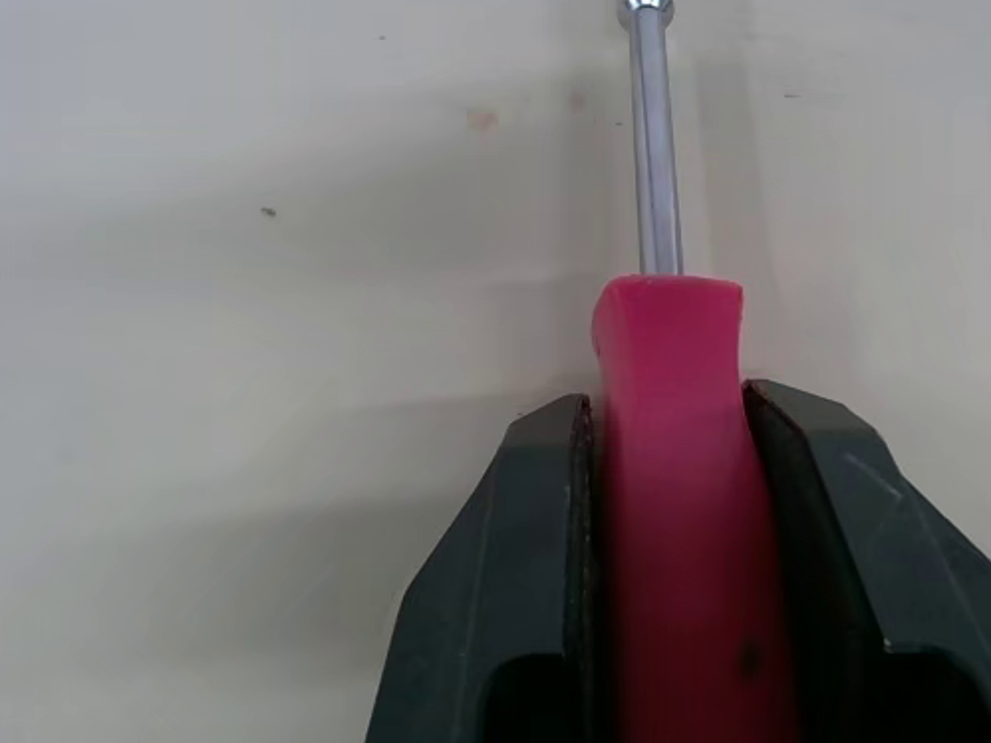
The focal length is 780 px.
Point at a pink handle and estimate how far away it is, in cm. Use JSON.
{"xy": [674, 555], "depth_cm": 7.8}
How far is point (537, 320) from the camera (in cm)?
11.3
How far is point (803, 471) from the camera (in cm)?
7.6
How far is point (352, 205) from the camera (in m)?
0.12
